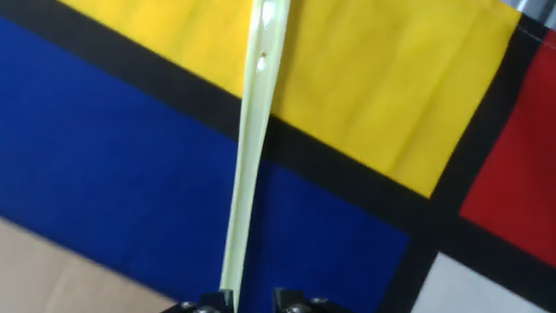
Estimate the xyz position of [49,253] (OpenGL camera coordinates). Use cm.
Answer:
(-13.5, -5.7, -28.0)

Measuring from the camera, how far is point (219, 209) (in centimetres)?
28.8

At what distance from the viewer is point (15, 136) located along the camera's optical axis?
0.284 metres

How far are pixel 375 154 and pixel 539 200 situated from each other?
10.2cm

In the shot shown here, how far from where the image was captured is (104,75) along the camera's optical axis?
28.8 centimetres

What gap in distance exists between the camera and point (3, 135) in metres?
0.284

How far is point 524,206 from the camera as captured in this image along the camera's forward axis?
295 mm

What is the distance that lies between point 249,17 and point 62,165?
0.468ft

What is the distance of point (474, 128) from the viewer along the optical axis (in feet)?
0.968

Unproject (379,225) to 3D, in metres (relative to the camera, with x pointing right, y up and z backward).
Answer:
(0.061, -0.042, -0.292)

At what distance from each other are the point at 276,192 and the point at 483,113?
0.133 meters

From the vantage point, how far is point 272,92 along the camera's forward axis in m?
0.287

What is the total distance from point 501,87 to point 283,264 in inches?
6.62

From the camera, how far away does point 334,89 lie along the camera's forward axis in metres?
0.293

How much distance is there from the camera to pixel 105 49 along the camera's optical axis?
0.289 m

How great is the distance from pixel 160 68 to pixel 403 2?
0.496 feet

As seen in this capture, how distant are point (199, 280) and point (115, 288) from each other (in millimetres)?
49

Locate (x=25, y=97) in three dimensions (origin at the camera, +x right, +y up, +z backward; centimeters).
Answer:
(-15.2, 3.5, -28.6)
